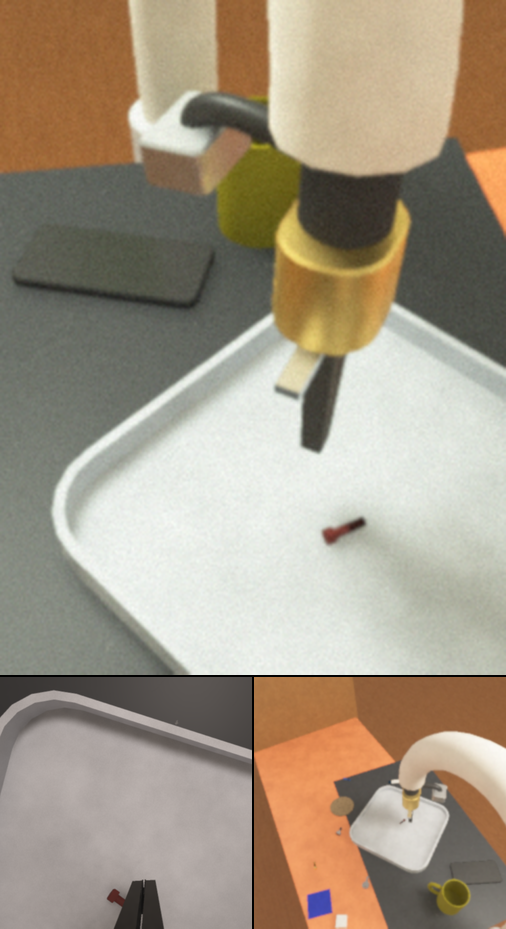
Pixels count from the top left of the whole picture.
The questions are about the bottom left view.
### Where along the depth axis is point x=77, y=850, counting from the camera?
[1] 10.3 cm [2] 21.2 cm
[2] 21.2 cm

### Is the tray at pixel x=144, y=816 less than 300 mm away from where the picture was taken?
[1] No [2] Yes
[2] Yes

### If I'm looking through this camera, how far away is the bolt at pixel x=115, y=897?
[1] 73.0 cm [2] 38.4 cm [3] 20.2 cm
[3] 20.2 cm

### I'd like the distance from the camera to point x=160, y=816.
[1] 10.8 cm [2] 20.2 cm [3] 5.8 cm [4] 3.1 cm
[2] 20.2 cm

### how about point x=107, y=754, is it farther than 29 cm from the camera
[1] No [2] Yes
[1] No

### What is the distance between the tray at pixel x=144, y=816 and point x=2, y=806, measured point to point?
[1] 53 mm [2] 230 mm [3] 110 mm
[3] 110 mm

